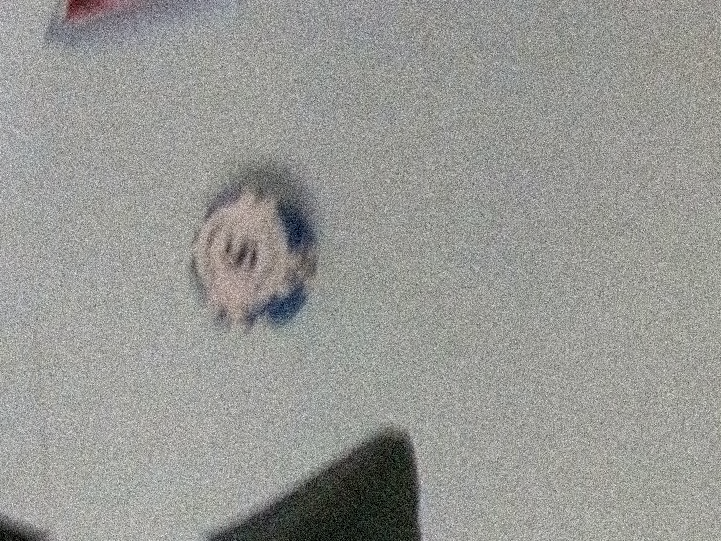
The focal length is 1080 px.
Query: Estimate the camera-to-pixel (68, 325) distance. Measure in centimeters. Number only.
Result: 40.5
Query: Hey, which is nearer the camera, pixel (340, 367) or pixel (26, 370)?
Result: pixel (340, 367)
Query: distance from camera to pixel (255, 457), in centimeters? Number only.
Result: 35.8
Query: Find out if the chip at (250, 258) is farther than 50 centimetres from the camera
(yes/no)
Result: No.
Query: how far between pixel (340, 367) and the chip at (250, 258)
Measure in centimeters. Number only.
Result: 4.4
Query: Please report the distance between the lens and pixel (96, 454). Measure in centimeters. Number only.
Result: 39.4
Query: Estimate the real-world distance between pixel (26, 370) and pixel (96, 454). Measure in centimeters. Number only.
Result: 4.3
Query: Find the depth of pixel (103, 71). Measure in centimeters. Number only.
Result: 40.5
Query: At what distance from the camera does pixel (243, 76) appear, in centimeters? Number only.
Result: 37.2
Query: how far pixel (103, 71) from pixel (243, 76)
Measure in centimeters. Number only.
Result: 5.9
